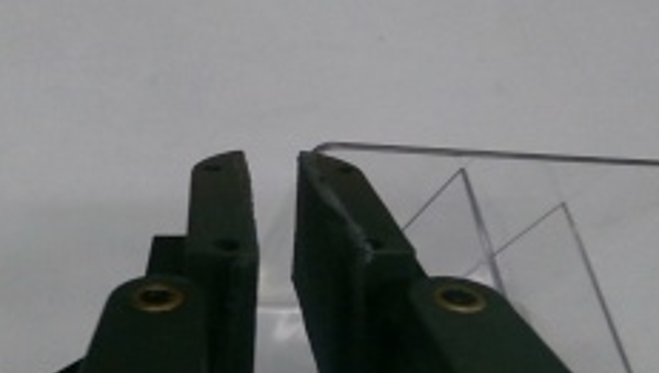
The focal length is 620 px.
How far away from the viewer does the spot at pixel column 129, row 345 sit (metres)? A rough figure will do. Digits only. 0.07
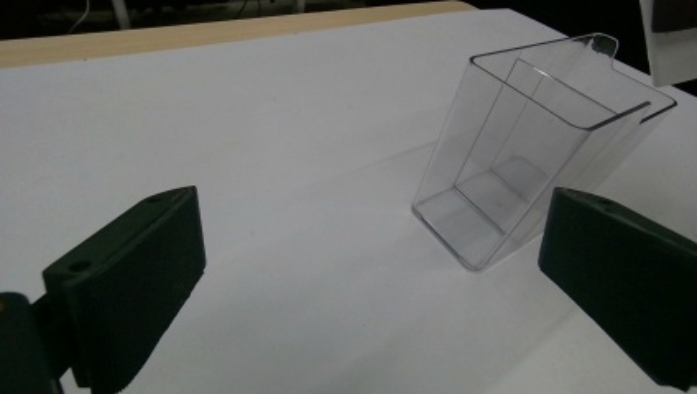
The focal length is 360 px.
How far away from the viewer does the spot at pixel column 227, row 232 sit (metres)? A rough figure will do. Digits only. 0.20
